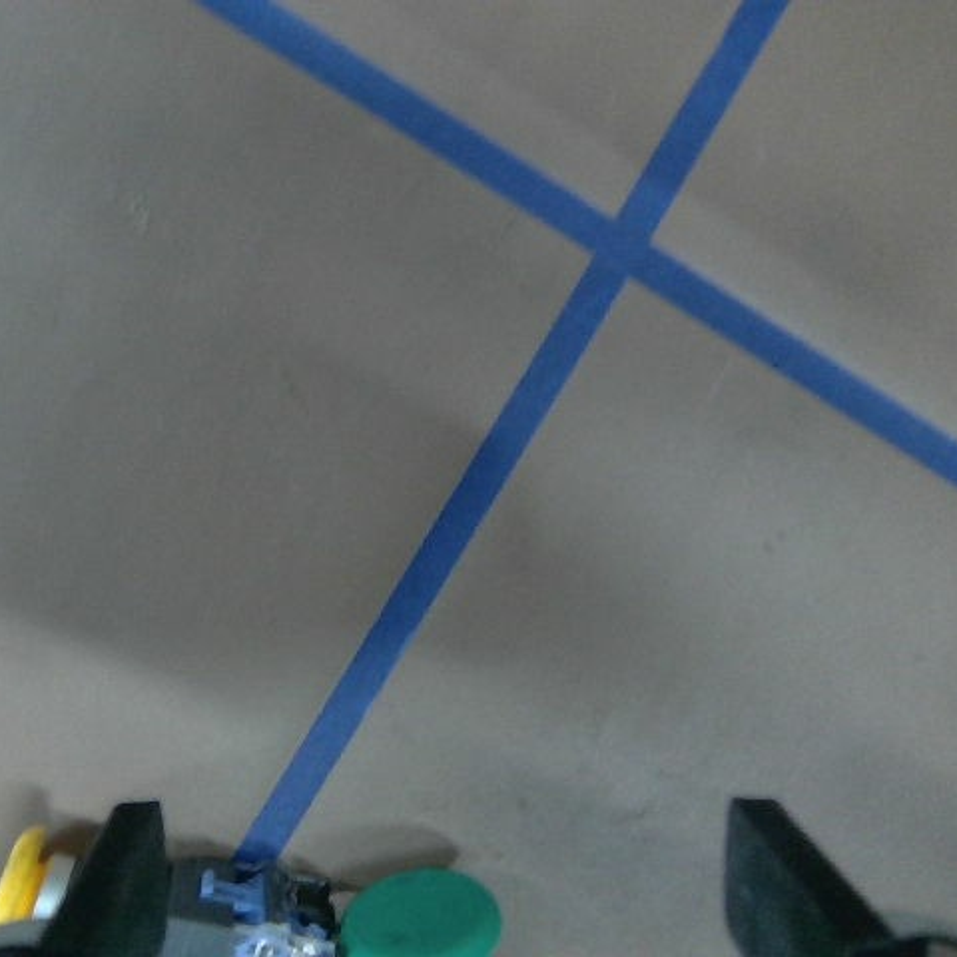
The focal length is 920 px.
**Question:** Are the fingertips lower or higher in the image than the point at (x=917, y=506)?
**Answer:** Lower

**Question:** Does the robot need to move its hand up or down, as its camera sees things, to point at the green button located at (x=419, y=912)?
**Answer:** Down

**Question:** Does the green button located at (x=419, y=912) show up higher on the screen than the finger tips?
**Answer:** No

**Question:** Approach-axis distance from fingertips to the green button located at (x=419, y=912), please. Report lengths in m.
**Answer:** About 0.049 meters

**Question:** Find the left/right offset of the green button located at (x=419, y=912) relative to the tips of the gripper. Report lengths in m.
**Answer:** Left: 0.003 meters

